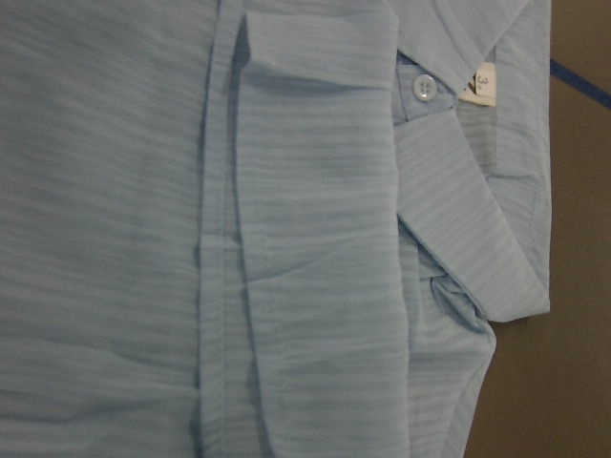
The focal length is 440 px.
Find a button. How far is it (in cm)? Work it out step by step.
Position in the image: (423, 85)
Edge pixels: (416, 77), (432, 97)
Span in pixels = √((432 - 416)² + (97 - 77)²) = 26 px
True span ≈ 1.2 cm
Distance = focal length × true span / span in pixels = 440 × 1.2 / 26 = 20.3 cm
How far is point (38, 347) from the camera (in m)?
0.132
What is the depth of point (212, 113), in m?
0.164
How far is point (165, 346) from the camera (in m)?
0.147
